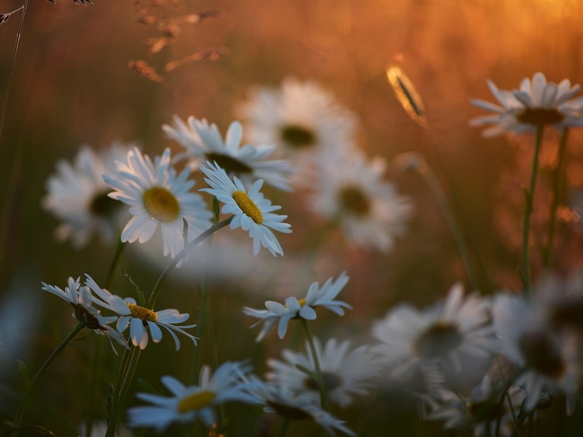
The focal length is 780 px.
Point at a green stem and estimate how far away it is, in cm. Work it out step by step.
Position in the image: (529, 212)
Endpoints: (525, 294), (539, 125)
Span in pixels = √((539 − 525)² + (294 − 125)²) = 170 px
True span ≈ 8.2 cm
Distance from the camera = focal length × true span ÷ span in pixels = 780 × 8.2 ÷ 170 = 37.6 cm
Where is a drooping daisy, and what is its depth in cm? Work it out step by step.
Position in the image: (193, 398)
Endpoints: (129, 422), (249, 369)
Span in pixels = √((249 − 129)² + (422 − 369)²) = 131 px
True span ≈ 4.5 cm
Distance from the camera = focal length × true span ÷ span in pixels = 780 × 4.5 ÷ 131 = 26.8 cm
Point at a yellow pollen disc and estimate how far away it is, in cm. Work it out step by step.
Position in the image: (195, 401)
Endpoints: (178, 408), (214, 394)
Span in pixels = √((214 − 178)² + (408 − 394)²) = 39 px
True span ≈ 1.3 cm
Distance from the camera = focal length × true span ÷ span in pixels = 780 × 1.3 ÷ 39 = 26.0 cm
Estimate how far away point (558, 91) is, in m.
0.382
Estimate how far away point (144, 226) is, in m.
0.351
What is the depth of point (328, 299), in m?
0.323
